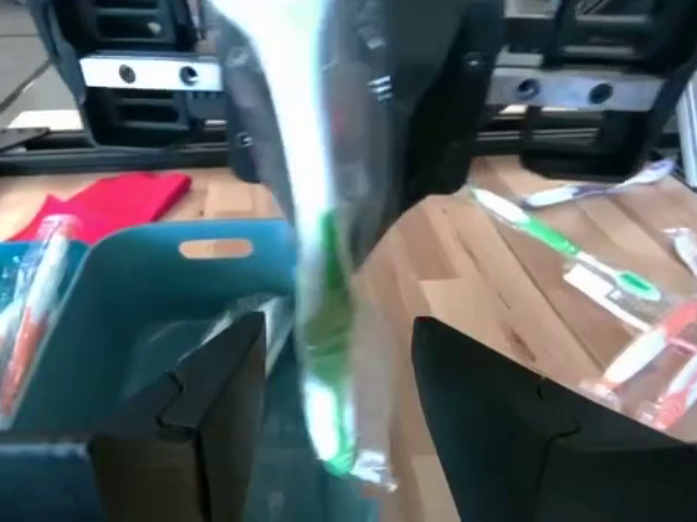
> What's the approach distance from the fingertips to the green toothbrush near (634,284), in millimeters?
Estimated 233 millimeters.
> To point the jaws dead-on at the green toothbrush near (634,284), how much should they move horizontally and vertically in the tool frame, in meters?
The gripper should go 0.242 meters right and 0.083 meters down.
